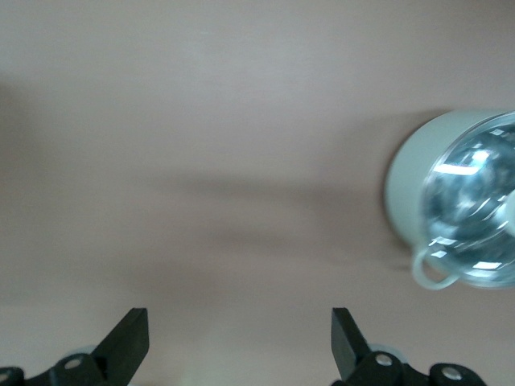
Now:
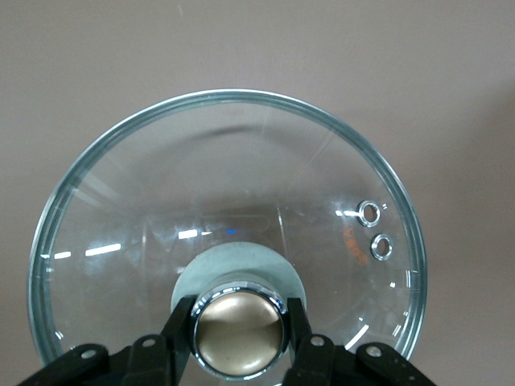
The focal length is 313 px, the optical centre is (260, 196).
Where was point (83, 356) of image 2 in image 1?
on the gripper
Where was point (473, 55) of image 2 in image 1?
[341, 91]
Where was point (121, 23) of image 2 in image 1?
[168, 28]
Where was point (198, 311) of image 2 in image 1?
moved
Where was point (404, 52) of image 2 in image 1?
[306, 80]
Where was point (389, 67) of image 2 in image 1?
[297, 86]
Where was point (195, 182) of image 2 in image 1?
[186, 118]
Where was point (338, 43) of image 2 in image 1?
[274, 67]
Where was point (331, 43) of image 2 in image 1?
[270, 66]
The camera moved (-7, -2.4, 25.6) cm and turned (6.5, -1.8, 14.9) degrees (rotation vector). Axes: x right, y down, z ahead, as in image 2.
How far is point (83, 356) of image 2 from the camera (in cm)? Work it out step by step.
In image 1: it moves with the camera, so can't triangulate
Depth: about 10.4 cm
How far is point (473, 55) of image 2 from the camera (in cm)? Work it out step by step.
In image 1: (341, 91)
Lens distortion: small
Without the rotation = (341, 91) rotated by (-6.5, 1.8, -14.9) degrees = (324, 110)
Disparity in x = 324 - 473 = -149 px
Pixels from centre = 324 - 260 = 64 px
Depth = (focal length * move right - pixels from centre * move ahead) / disparity = (313 * (-7) - 64 * 25.6) / (-149) = (-2191 - 1638.4) / (-149) = -3829.4 / (-149) = 25.7 cm
